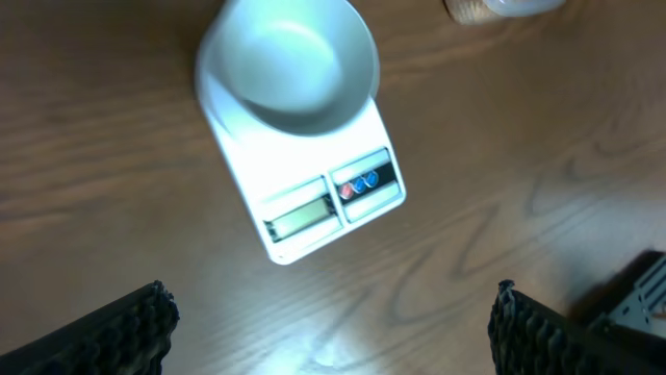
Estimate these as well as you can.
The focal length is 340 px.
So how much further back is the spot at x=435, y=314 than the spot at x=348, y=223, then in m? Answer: 0.052
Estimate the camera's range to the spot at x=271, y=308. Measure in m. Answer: 0.313
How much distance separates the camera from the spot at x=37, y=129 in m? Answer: 0.253
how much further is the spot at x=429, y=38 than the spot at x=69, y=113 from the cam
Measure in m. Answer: 0.131
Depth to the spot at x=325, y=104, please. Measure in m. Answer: 0.296
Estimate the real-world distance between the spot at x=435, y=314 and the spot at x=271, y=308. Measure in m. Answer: 0.187
